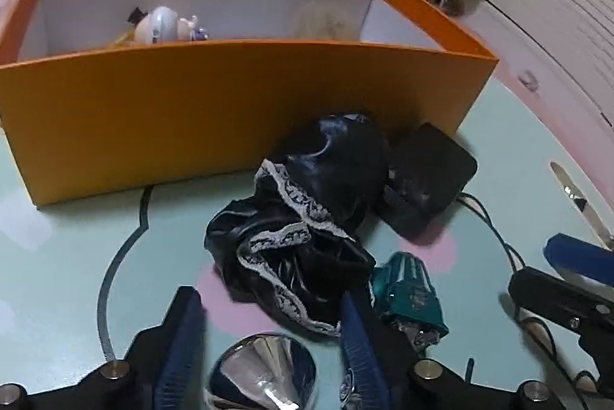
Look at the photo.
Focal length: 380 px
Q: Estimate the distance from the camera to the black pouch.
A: 12.1 cm
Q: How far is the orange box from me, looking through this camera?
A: 13.3 cm
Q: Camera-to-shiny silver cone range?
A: 9.5 cm
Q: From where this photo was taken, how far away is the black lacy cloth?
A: 11.6 cm
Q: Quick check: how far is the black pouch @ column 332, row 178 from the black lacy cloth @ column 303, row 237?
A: 2.2 cm
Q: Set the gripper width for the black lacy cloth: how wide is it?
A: 4.9 cm
